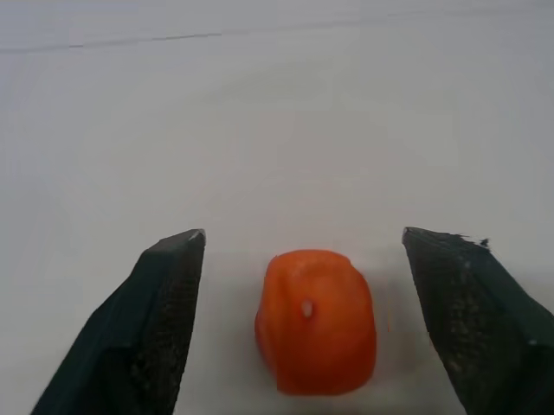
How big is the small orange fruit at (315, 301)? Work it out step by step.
True size ≈ 3.8 cm
Endpoints: (315, 250), (315, 394)
Apparent size = 394 − 250 = 144 px
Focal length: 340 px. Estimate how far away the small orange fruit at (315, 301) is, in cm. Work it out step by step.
Depth = focal length × true size ÷ apparent size = 340 × 3.8 ÷ 144 = 9.0 cm
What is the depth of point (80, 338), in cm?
6.0
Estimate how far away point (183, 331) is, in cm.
8.0
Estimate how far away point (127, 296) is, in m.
0.065
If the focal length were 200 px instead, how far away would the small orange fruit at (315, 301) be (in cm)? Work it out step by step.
Depth = focal length × true size ÷ apparent size = 200 × 3.8 ÷ 144 = 5.3 cm
